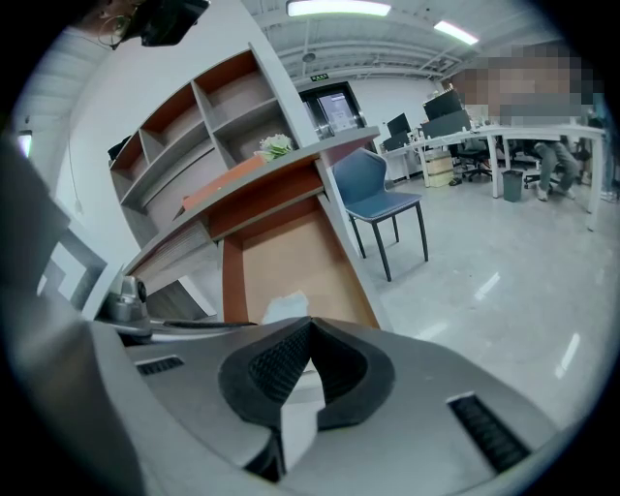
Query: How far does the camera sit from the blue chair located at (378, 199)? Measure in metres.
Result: 0.949 metres.
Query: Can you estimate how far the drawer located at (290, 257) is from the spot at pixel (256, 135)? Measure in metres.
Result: 0.569 metres.
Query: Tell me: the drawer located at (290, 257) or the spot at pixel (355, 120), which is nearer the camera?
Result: The drawer located at (290, 257).
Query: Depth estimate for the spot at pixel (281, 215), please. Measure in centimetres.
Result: 28.2 centimetres.
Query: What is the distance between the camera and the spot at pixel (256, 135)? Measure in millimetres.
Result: 505 millimetres.
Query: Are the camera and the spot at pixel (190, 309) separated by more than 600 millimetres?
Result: Yes.
